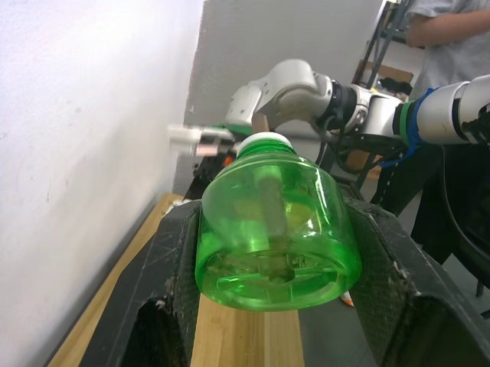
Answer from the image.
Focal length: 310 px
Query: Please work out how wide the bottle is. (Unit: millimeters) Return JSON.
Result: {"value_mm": 39}
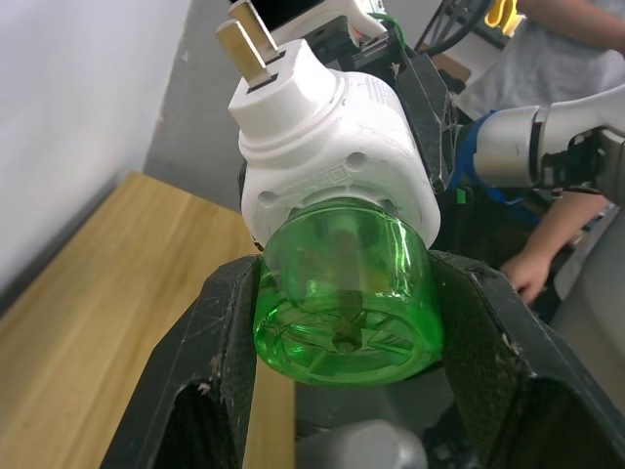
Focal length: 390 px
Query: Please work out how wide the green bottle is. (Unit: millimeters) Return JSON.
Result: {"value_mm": 38}
